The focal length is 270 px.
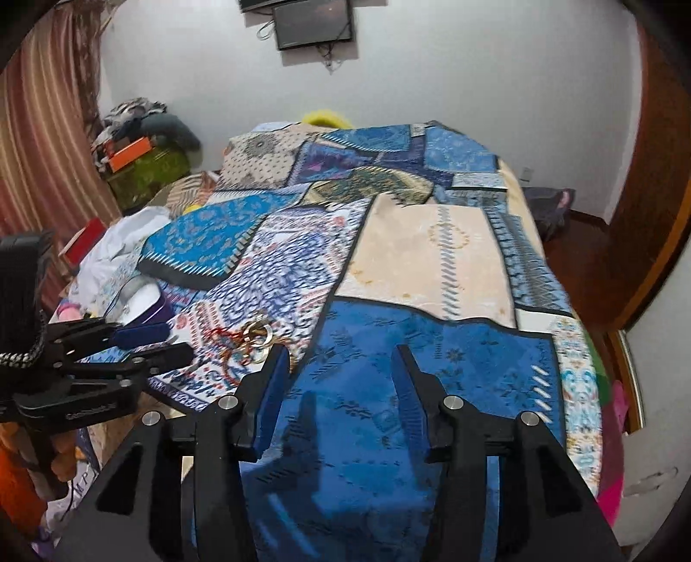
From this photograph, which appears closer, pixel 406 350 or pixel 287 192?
pixel 406 350

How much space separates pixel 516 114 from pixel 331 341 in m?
1.624

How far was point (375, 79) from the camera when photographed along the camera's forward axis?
1074 mm

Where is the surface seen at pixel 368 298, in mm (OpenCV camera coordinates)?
(26, 11, 221)

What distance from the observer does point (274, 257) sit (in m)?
0.260

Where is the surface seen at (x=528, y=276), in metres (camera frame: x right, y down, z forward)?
(0.214, -0.011, 0.241)

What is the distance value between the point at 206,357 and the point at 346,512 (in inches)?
6.05

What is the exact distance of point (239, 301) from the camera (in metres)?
0.231

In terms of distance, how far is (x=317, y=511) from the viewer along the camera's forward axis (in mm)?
92

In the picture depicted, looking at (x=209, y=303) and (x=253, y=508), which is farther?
(x=209, y=303)

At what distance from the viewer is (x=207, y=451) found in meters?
0.054

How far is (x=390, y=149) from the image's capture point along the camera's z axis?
0.675m

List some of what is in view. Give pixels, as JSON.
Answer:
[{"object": "screen", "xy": [315, 21]}]

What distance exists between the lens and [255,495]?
0.095 meters

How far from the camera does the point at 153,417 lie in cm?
6.3

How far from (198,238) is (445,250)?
36.3 centimetres

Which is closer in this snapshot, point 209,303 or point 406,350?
point 406,350

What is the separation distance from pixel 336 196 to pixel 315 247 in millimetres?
231
